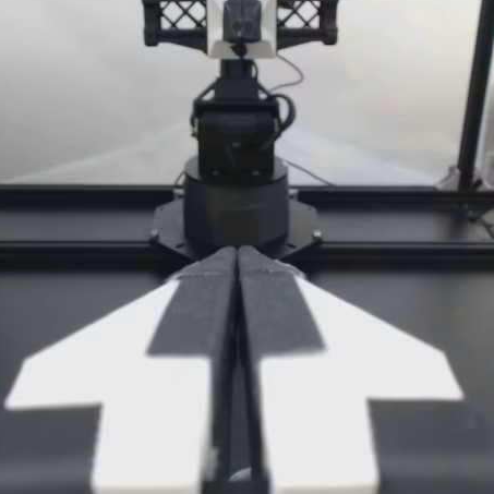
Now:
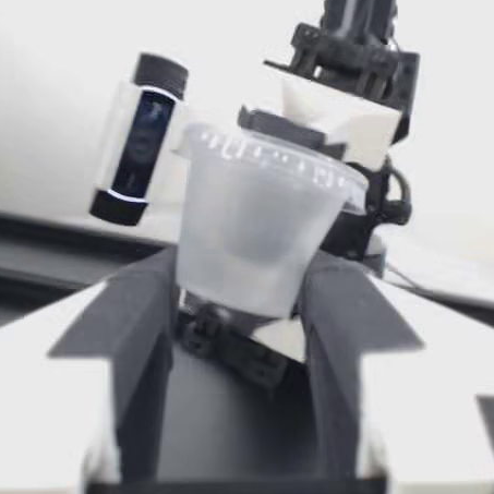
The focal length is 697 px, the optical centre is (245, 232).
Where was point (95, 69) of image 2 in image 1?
[17, 40]
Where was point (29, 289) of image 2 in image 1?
[16, 252]
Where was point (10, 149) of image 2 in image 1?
out of view
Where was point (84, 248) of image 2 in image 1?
[46, 202]
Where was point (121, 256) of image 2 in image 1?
[79, 204]
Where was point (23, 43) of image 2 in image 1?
out of view
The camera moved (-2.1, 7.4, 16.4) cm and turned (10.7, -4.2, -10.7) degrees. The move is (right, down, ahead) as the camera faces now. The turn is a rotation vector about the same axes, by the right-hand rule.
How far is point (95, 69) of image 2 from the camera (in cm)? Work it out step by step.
In image 1: (17, 40)
Lens distortion: small
Without the rotation = (17, 40) rotated by (-10.7, 4.2, 10.7) degrees = (105, 145)
Shift in y = 145 − 69 = 76 px
Pixels from centre = 145 − 232 = -87 px
Depth = (focal length × move down − pixels from centre × move ahead) / shift = (697 × 7.4 − (-87) × 16.4) / 76 = (5157.8 − (-1426.8)) / 76 = 6584.6 / 76 = 86.6 cm
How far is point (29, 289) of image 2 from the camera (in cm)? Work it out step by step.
In image 1: (16, 252)
Lens distortion: small
Without the rotation = (16, 252) rotated by (-10.7, 4.2, 10.7) degrees = (56, 343)
Shift in y = 343 − 289 = 54 px
Pixels from centre = 343 − 232 = 111 px
Depth = (focal length × move down − pixels from centre × move ahead) / shift = (697 × 7.4 − 111 × 16.4) / 54 = (5157.8 − 1820.4) / 54 = 3337.4 / 54 = 61.8 cm
